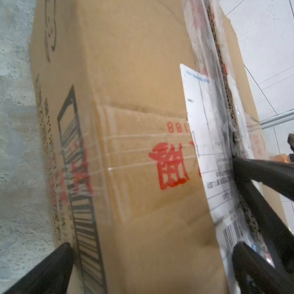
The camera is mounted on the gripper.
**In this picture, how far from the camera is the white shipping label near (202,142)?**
9 centimetres.

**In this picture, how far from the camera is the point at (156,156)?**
7 centimetres.

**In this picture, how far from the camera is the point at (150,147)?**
7 centimetres.

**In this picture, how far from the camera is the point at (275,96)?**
60 centimetres.

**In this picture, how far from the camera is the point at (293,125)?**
66 centimetres.

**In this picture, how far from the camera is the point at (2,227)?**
12 centimetres.

